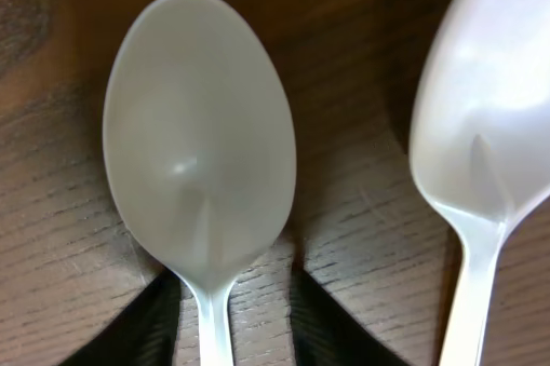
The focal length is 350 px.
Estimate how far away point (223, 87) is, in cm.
7.2
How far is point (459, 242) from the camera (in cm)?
8.9
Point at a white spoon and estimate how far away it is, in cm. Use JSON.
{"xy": [201, 148], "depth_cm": 7.7}
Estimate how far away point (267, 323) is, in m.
0.102
